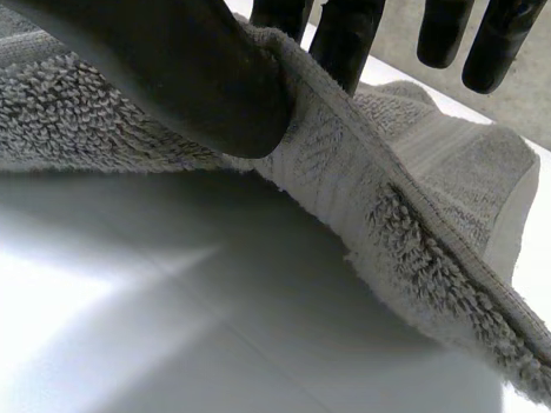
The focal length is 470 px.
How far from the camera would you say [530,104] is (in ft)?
1.828

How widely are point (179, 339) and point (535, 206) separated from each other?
14.36 inches

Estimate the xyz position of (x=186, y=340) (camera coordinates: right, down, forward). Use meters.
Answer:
(-0.044, 0.067, 0.236)

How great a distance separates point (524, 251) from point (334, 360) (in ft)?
0.715

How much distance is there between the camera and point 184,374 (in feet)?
0.737

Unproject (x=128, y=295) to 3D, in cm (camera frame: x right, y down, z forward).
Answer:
(-7.5, 4.6, 24.4)

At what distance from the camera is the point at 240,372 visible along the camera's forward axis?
0.765ft

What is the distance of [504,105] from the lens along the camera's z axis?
1.885 ft

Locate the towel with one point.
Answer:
(423, 240)

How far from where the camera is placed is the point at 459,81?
0.596 meters

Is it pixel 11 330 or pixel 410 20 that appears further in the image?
pixel 410 20

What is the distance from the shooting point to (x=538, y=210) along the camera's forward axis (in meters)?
0.430

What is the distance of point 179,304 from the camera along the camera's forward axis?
0.814 ft

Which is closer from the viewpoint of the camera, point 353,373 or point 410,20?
point 353,373

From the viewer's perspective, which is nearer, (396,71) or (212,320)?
(212,320)

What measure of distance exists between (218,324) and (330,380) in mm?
65

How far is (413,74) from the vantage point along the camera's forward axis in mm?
625

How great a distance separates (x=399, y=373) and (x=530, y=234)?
218 millimetres
